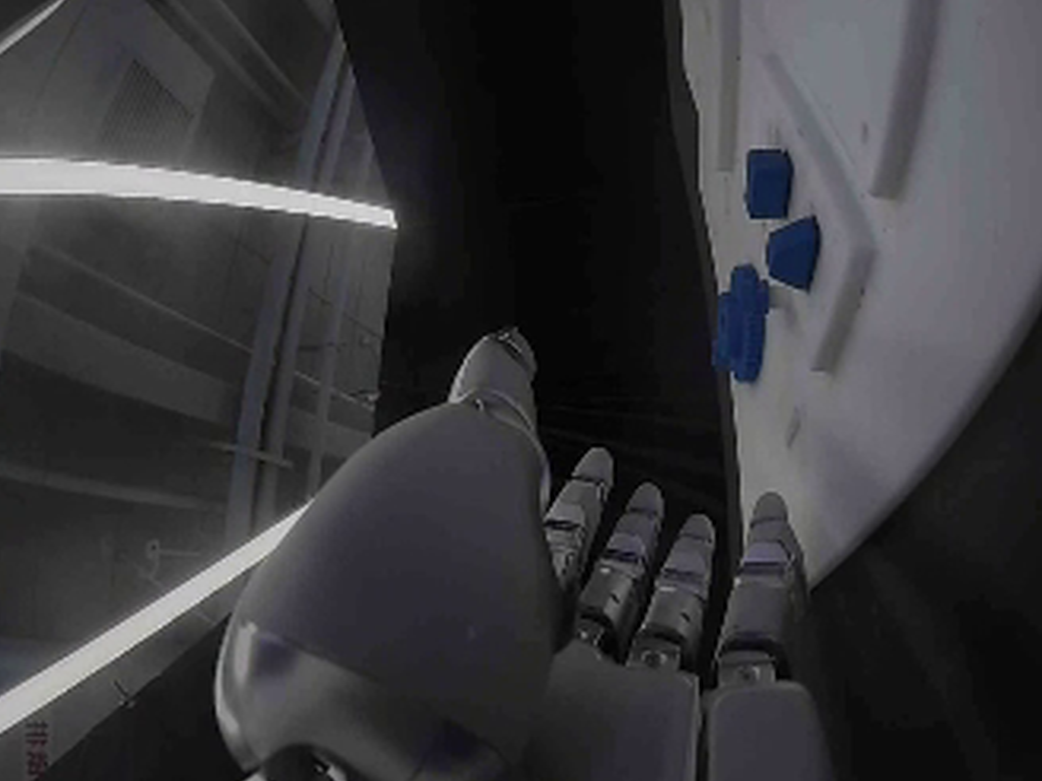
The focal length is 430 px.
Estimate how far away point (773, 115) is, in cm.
13.7
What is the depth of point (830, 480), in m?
0.116
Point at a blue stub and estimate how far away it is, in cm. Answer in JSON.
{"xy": [795, 246], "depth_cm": 11.4}
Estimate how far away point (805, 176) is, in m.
0.114
